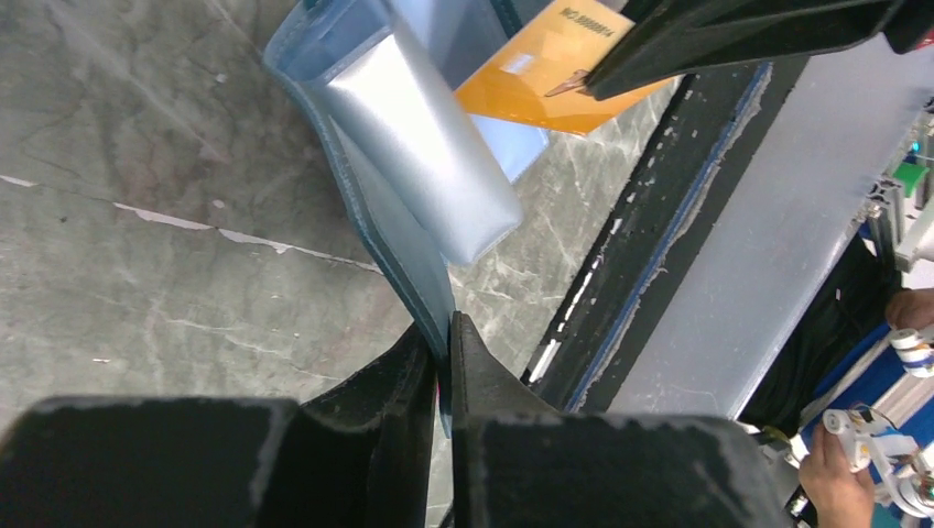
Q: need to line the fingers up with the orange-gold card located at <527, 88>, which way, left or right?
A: right
